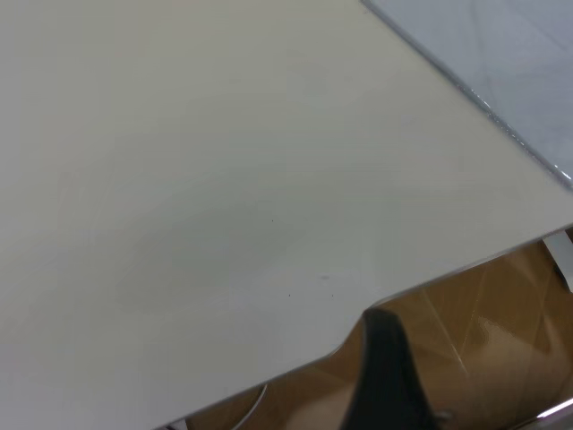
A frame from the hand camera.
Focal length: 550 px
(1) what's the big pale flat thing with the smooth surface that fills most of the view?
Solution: it looks like a tabletop.
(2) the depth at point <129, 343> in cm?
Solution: I'd estimate 44.3 centimetres.
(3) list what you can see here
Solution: pale tabletop, grey flat panel, shiny brown surface, dark blurry gripper part
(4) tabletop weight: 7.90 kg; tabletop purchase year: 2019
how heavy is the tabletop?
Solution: the tabletop weighs 7.90 kg.
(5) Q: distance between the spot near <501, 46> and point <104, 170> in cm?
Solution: Somewhere around 41.3 centimetres.
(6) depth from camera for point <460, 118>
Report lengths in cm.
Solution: 53.4 centimetres.
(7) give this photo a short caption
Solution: looking down at the edge of a pale surface
